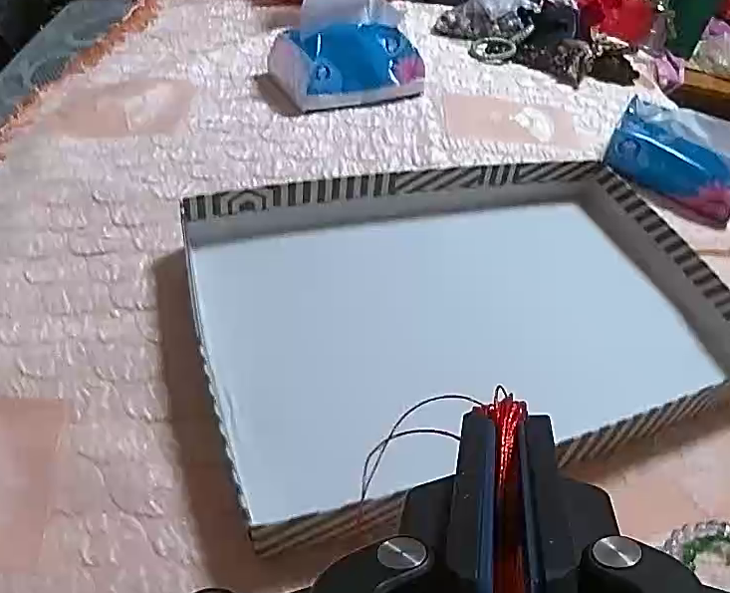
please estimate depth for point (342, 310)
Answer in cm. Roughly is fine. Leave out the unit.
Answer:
37
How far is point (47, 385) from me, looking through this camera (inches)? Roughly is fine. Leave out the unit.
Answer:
12
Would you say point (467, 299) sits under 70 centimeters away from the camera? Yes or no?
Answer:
yes
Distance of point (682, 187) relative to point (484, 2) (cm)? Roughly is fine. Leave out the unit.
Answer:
38
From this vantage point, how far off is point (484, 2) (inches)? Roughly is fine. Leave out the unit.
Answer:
28
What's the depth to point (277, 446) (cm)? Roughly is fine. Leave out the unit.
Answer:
30
